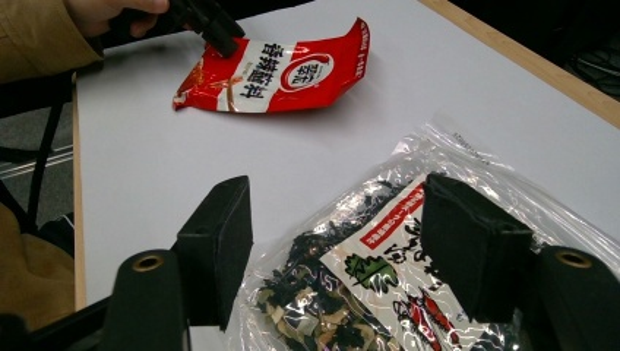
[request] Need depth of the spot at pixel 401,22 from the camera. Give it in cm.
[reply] 46.6 centimetres
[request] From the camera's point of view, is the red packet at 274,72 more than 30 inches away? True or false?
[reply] false
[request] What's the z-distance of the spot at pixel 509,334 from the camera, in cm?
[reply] 19.0 centimetres
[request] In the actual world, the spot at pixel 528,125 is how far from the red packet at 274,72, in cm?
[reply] 28.5 centimetres
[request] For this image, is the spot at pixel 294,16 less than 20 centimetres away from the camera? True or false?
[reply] false
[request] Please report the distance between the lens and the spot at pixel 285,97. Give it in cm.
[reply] 34.5 centimetres
